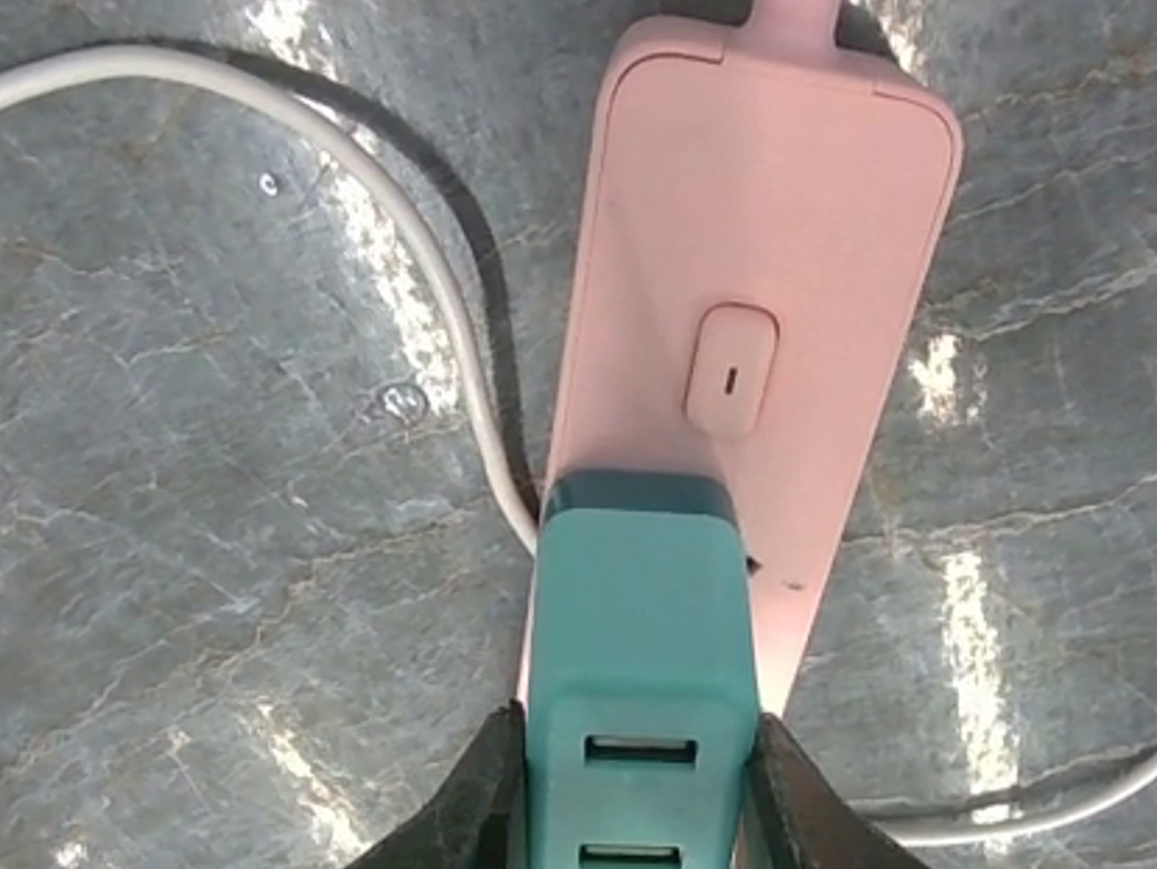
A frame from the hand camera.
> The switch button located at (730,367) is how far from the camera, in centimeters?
Roughly 13.9 centimeters from the viewpoint.
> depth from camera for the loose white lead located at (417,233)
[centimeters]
Looks like 15.7 centimeters.
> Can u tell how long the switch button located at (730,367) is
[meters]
About 0.017 meters.
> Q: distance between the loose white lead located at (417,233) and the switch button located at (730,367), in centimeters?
About 5.3 centimeters, straight-line.
